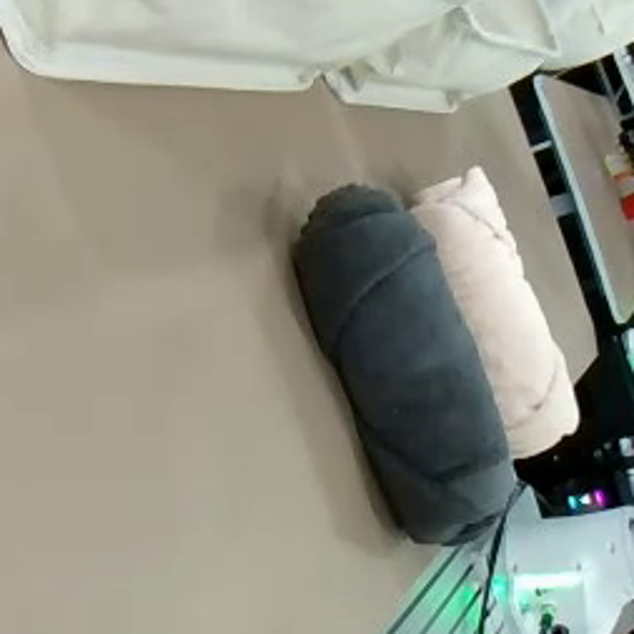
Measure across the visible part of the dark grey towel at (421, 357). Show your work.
Real size: about 7.5 cm
Endpoints: (346, 389), (469, 338)
Size in pixels = sqrt((469 - 346)^2 + (389 - 338)^2) = 133 px
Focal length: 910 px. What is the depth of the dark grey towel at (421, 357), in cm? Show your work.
Distance from the camera = focal length * real size / size in pixels = 910 * 7.5 / 133 = 51.3 cm
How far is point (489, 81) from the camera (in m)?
0.790
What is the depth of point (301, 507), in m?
0.458
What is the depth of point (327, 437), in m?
0.494
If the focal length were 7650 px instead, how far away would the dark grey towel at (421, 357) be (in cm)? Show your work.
Distance from the camera = focal length * real size / size in pixels = 7650 * 7.5 / 133 = 431.4 cm
